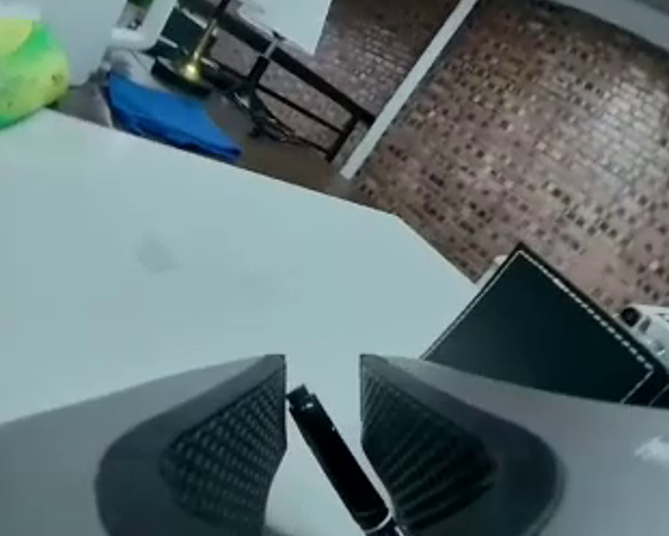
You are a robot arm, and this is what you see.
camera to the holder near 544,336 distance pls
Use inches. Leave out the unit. 4.9
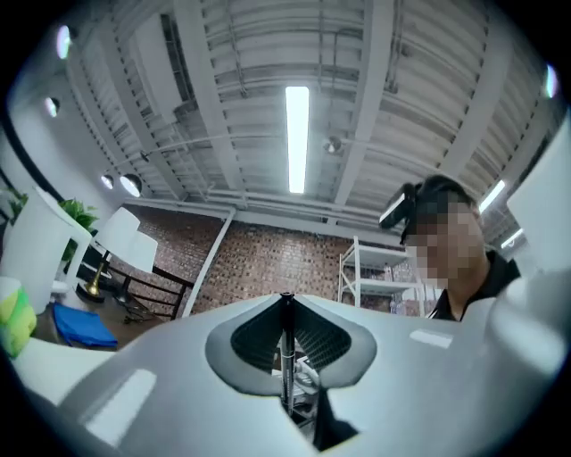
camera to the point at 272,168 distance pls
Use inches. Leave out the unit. 88.7
